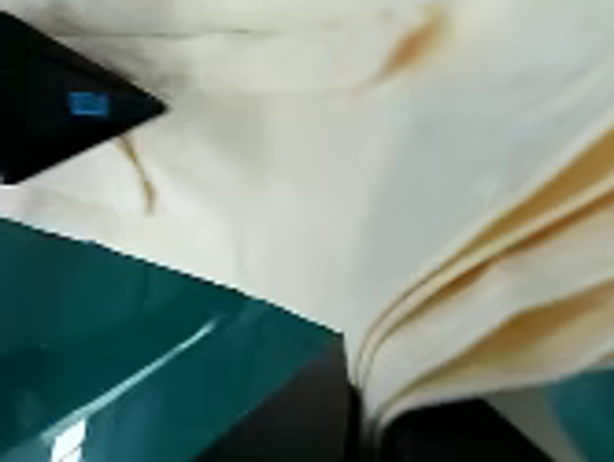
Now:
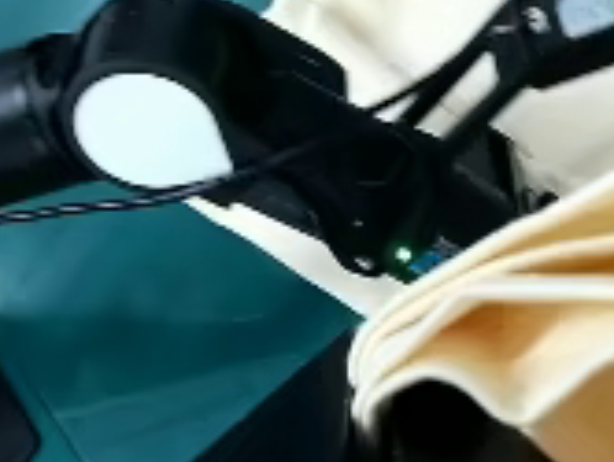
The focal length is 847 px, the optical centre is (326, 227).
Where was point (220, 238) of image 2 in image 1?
[3, 228]
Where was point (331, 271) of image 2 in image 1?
[81, 214]
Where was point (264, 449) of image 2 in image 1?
on the gripper
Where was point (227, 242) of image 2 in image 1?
[8, 228]
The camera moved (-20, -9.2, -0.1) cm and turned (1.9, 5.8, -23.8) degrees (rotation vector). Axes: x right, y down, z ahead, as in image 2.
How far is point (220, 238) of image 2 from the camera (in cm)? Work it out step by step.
Match in image 1: (3, 228)
Lens distortion: small
With the camera's turn undone = (3, 228) rotated by (-1.9, -5.8, 23.8) degrees = (-73, 102)
Parallax in x = -73 - 220 = -293 px
Pixels from centre = -73 - 326 = -399 px
Depth = (focal length * move right - pixels from centre * move ahead) / parallax = (847 * (-20) - (-399) * (-0.1)) / (-293) = (-16940 - 39.9) / (-293) = -16979.9 / (-293) = 58.0 cm
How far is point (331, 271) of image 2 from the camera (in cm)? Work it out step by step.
Match in image 1: (81, 214)
Lens distortion: small
With the camera's turn undone = (81, 214) rotated by (-1.9, -5.8, 23.8) degrees = (10, 122)
Parallax in x = 10 - 331 = -321 px
Pixels from centre = 10 - 326 = -316 px
Depth = (focal length * move right - pixels from centre * move ahead) / parallax = (847 * (-20) - (-316) * (-0.1)) / (-321) = (-16940 - 31.6) / (-321) = -16971.6 / (-321) = 52.9 cm
